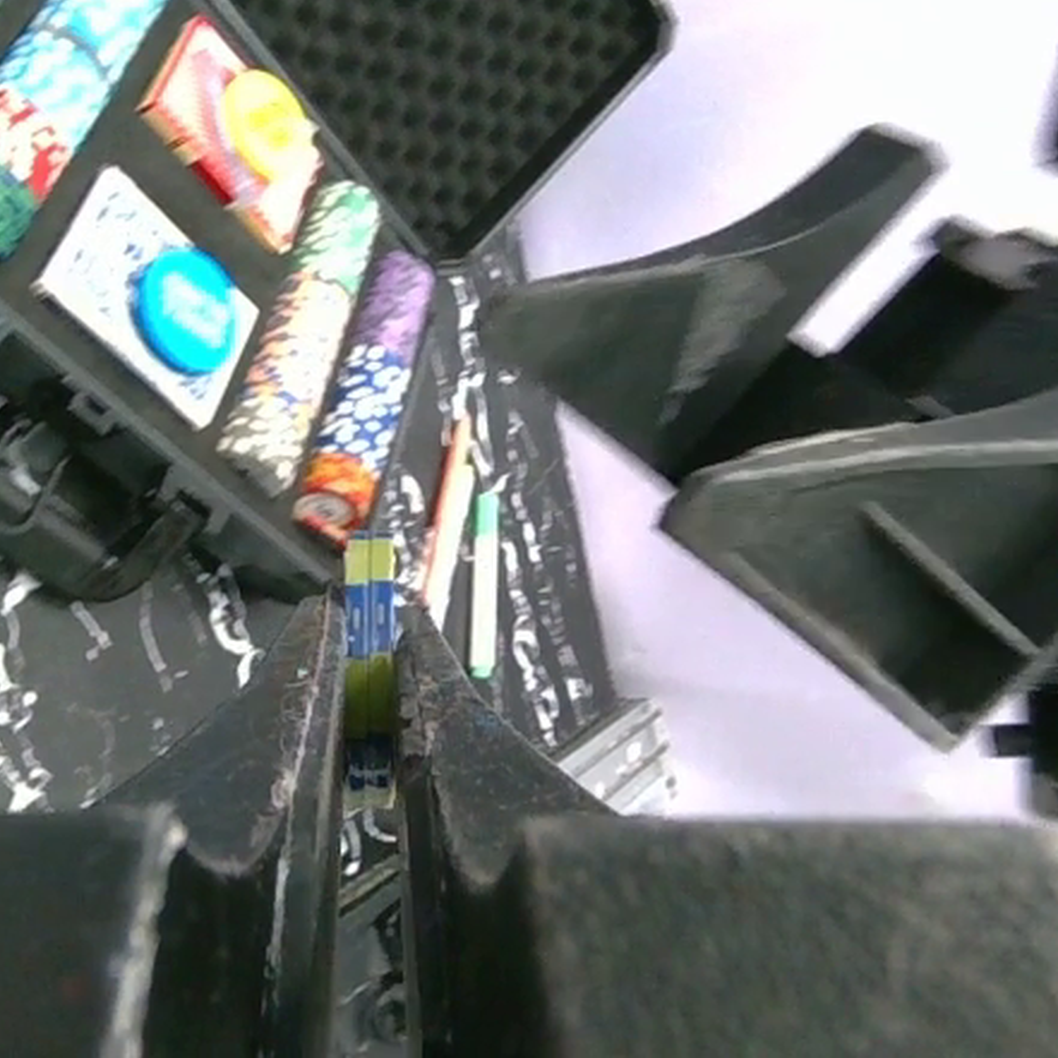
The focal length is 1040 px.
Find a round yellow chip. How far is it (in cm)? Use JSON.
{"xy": [265, 111], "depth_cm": 46.9}
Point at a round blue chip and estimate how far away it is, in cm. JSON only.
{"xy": [188, 289], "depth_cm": 41.1}
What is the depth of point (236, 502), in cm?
44.5
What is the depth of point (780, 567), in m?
0.168
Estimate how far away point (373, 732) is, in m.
0.118
